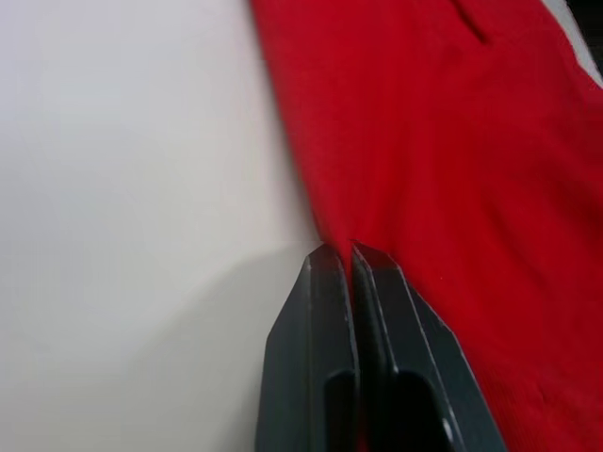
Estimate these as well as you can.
How much is the distance from point column 431, row 181 to the cloth at pixel column 397, row 142, in centimetres?
Answer: 1.7 cm.
The cloth at pixel column 397, row 142 closer than 20 cm to the lens? Answer yes or no.
Answer: Yes.
Please compute the straight-line distance between point column 510, row 279 and point column 210, row 279. I need it in centimetres.
Answer: 9.6 cm.
Looking at this photo, what's the depth of point column 510, row 279, in centimetres?
Answer: 12.0 cm.
Say the depth of point column 267, row 13. I need it in centimetres.
Answer: 12.9 cm.
Is point column 467, row 194 further away from the camera than point column 210, row 279? Answer yes or no.
Answer: Yes.
how far point column 267, row 13 from point column 467, row 194
I need it in centimetres.
Answer: 9.6 cm.
